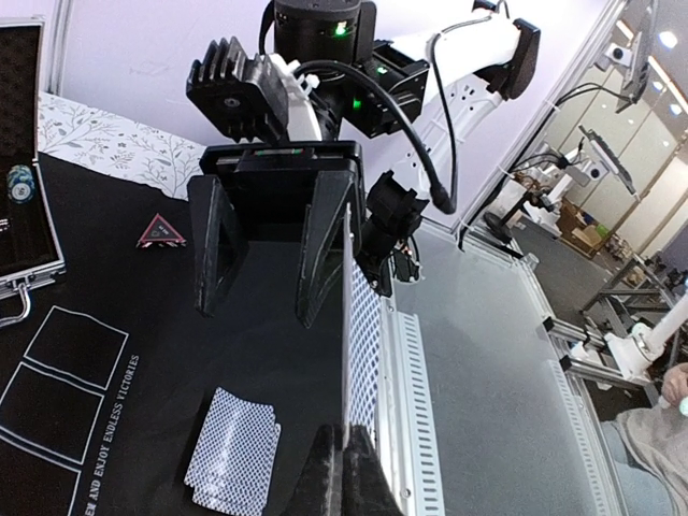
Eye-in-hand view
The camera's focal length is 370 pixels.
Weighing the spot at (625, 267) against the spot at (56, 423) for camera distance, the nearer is the spot at (56, 423).
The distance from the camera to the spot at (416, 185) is 51.1cm.
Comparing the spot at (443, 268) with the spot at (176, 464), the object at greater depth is the spot at (443, 268).
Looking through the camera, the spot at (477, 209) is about 79.5cm away.
